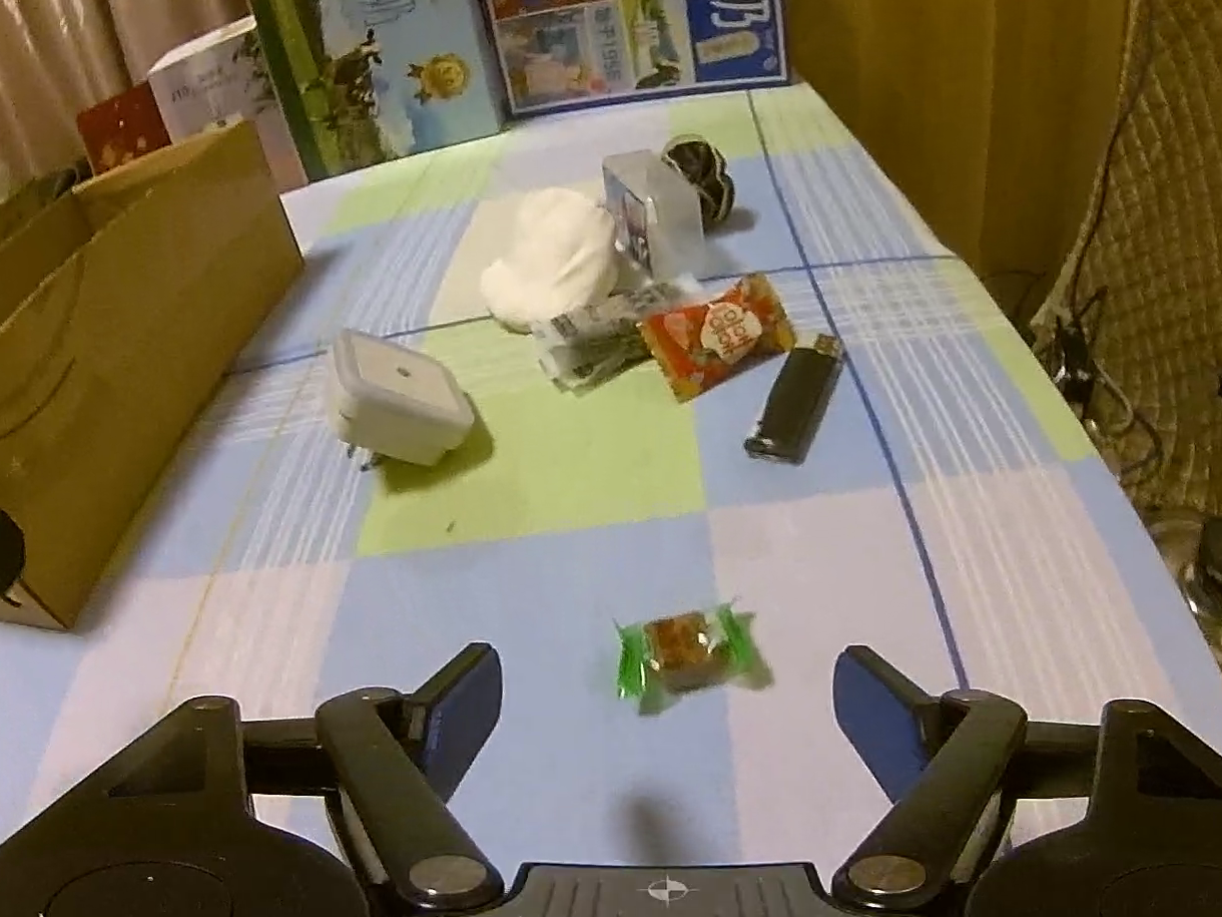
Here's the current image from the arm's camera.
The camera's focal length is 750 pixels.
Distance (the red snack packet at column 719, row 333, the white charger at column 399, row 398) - 14 cm.
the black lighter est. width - 3 cm.
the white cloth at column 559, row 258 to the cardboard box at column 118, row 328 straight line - 25 cm.
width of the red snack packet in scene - 4 cm.
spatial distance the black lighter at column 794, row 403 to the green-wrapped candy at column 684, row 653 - 13 cm.
